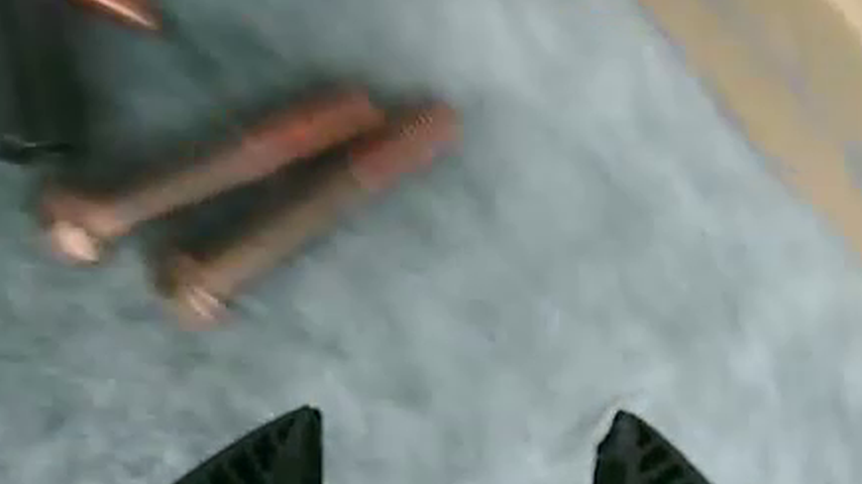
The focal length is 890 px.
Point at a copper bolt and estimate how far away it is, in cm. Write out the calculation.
Location: (199, 288)
Opposite edges: (169, 303), (458, 131)
Apparent size = √((458 − 169)² + (303 − 131)²) = 336 px
Physical size ≈ 7.2 cm
Depth = focal length × physical size / apparent size = 890 × 7.2 / 336 = 19.1 cm
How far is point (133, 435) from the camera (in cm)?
18.5
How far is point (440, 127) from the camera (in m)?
0.193
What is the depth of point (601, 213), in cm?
20.1
